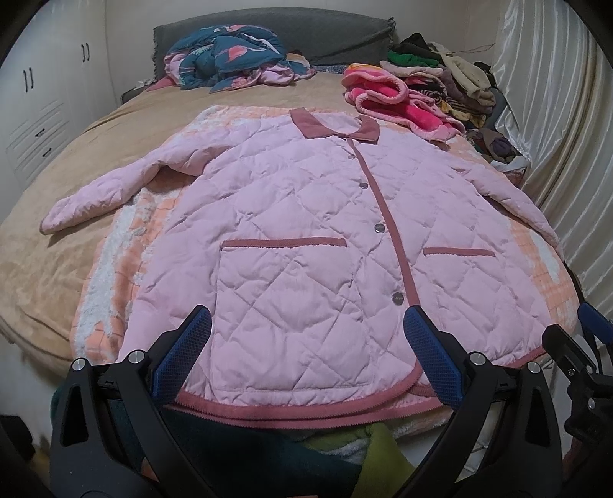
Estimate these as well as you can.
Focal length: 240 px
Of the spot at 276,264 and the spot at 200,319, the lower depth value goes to the spot at 200,319.
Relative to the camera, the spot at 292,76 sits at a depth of 98.6 cm.
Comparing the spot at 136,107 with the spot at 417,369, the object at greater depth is the spot at 136,107.
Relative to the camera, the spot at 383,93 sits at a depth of 74.2 cm.
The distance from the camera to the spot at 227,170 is 36.7 cm.
